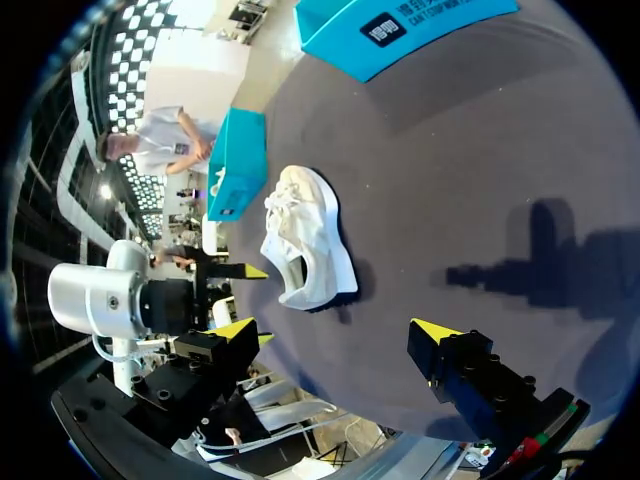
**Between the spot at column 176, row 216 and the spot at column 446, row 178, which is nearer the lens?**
the spot at column 446, row 178

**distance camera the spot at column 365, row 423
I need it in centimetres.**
133.7 centimetres

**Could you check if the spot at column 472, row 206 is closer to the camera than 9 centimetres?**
nope

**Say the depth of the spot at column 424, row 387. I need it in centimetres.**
24.7 centimetres

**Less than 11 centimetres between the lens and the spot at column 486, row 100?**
nope

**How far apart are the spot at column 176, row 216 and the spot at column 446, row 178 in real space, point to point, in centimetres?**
872.5 centimetres

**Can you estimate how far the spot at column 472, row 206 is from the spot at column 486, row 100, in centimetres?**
14.5 centimetres

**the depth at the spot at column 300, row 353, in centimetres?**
50.8 centimetres

